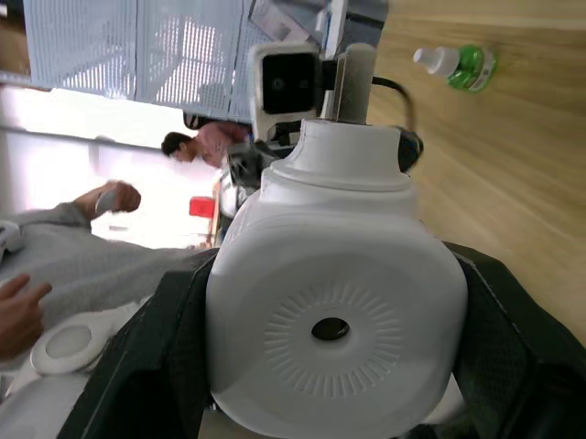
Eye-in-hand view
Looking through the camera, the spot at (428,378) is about 3 in away.
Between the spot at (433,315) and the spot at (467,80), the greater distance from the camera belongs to the spot at (467,80).
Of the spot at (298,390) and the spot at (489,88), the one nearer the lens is the spot at (298,390).
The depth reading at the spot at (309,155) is 3 in.
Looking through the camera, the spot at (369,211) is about 3 in away.
